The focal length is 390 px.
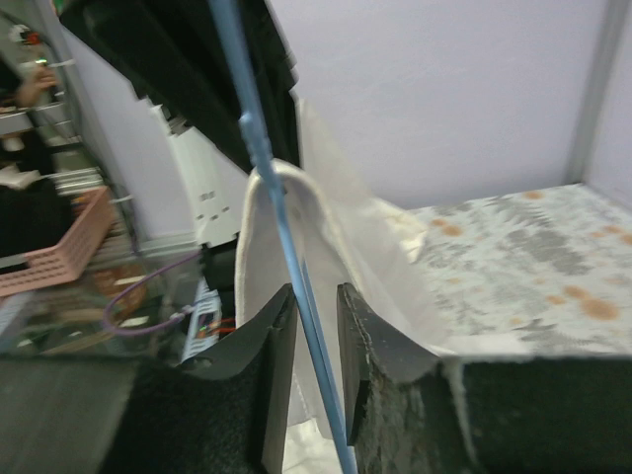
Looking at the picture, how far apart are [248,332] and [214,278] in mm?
456

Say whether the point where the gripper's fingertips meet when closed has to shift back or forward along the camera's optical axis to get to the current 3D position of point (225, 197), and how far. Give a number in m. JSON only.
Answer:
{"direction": "forward", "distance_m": 0.356}

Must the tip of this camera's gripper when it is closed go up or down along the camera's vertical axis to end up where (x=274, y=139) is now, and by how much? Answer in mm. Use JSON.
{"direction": "up", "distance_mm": 64}

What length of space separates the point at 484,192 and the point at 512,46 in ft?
1.027

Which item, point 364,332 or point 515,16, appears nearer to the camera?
point 364,332

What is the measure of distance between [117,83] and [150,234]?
326 millimetres

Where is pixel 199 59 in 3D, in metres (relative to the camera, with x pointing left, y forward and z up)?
(0.047, 0.151, 0.071)

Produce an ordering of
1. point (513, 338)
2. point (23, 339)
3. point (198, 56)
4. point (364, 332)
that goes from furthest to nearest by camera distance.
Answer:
point (23, 339), point (513, 338), point (198, 56), point (364, 332)

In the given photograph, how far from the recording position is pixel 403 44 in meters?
0.726

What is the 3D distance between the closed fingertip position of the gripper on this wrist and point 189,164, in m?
0.383

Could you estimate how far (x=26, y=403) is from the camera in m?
0.032

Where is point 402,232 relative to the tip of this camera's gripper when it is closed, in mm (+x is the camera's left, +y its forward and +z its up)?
(-148, 539, 34)

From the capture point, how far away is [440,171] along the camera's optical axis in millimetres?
875

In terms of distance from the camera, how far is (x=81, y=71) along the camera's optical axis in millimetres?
690

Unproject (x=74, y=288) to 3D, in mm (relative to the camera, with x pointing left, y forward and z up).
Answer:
(483, 755, -94)

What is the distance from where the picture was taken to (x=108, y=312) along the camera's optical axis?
67.0 cm

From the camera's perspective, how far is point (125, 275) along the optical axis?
0.778 metres

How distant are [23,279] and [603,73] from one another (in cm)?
122.5

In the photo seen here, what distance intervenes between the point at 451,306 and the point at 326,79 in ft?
1.572

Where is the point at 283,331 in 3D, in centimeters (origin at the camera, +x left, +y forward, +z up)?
(1.0, 11.4, -2.6)

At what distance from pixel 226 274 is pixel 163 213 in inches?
16.26

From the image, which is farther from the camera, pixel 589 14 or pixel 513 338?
pixel 589 14

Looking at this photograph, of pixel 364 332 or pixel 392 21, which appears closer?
pixel 364 332

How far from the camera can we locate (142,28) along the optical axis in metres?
0.134

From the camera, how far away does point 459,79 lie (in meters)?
0.772

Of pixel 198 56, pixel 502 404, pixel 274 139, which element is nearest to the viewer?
pixel 502 404

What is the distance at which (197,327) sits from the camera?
61.0 centimetres
